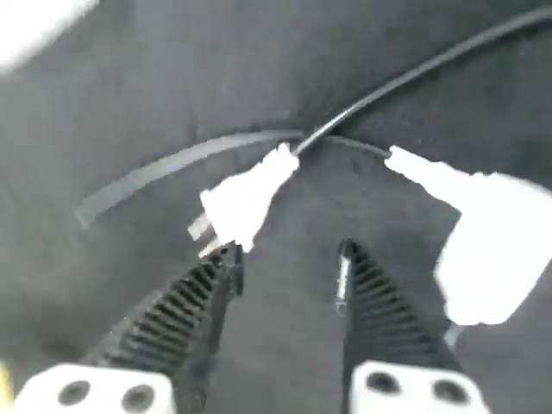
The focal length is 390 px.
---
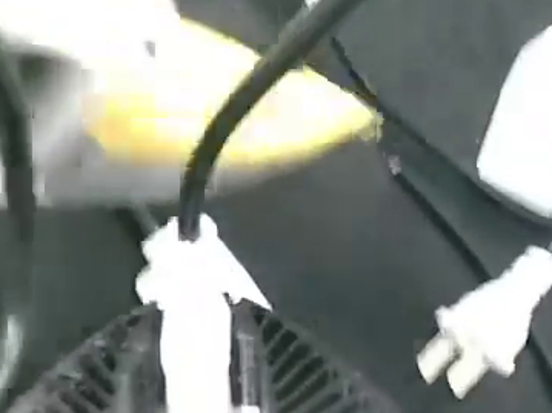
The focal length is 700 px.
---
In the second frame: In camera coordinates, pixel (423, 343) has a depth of 0.218 meters.
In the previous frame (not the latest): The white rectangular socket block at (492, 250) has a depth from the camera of 0.137 meters.
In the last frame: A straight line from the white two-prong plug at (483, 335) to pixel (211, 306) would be 0.107 meters long.
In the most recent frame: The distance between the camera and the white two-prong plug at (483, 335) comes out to 0.205 meters.
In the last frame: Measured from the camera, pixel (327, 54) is 0.225 meters away.
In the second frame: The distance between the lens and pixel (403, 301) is 0.219 meters.
